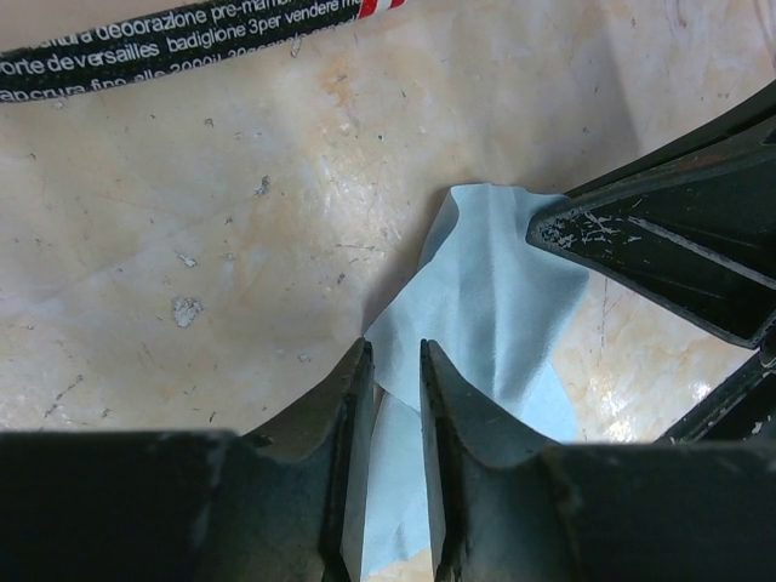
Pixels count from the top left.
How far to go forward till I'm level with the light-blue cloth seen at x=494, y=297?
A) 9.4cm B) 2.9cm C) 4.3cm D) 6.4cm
B) 2.9cm
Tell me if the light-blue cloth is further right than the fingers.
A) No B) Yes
B) Yes
